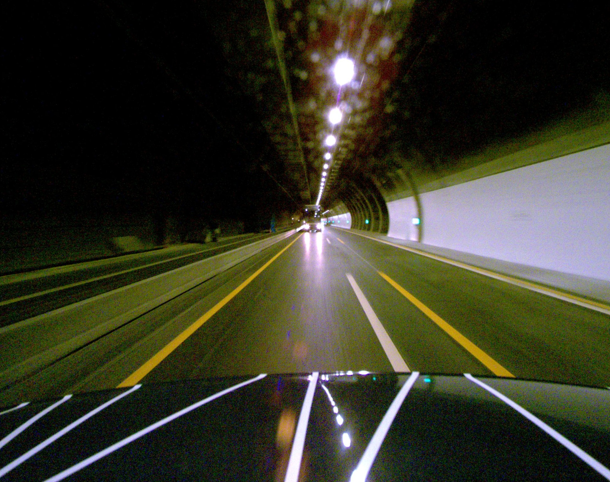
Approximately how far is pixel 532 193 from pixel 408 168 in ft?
28.5

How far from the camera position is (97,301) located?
22.2 ft

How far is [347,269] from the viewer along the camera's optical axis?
10098 millimetres

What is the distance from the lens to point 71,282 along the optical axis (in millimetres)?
9222

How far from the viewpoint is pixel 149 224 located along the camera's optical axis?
61.3ft

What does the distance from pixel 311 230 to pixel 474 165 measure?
3381cm

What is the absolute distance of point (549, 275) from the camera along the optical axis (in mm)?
7733

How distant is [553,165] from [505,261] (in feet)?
11.5

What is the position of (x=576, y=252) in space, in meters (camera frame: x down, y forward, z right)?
(0.28, 7.05, 6.72)

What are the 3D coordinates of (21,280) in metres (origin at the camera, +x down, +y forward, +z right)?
(1.16, 9.36, -8.50)

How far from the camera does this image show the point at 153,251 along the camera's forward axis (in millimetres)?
16783

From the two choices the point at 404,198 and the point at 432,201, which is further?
the point at 404,198

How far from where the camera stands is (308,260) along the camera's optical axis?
12492 millimetres

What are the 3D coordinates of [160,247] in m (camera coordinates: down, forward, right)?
(0.40, 19.27, -9.10)

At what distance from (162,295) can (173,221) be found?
17.6 meters

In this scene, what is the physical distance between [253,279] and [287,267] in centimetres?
236

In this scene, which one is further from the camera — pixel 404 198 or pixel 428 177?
pixel 404 198

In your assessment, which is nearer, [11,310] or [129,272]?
[11,310]

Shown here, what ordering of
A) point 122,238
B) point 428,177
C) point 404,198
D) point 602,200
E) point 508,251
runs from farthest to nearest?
1. point 404,198
2. point 122,238
3. point 428,177
4. point 508,251
5. point 602,200

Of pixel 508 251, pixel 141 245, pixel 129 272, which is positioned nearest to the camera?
pixel 508 251

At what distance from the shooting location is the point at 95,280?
9500mm

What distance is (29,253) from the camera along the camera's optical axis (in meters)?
11.0

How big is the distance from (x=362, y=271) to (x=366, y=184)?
21.0 metres
